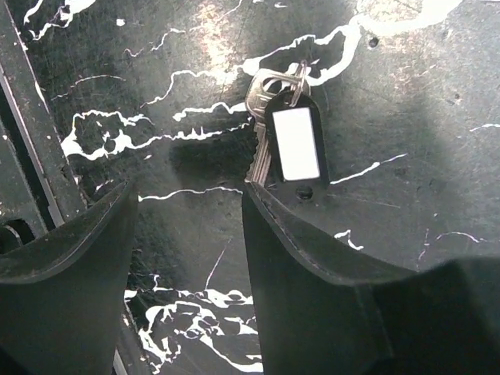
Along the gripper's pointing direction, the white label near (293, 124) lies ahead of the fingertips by 1 inch.
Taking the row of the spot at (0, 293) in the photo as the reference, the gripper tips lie above it.
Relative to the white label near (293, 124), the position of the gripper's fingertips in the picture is lower.
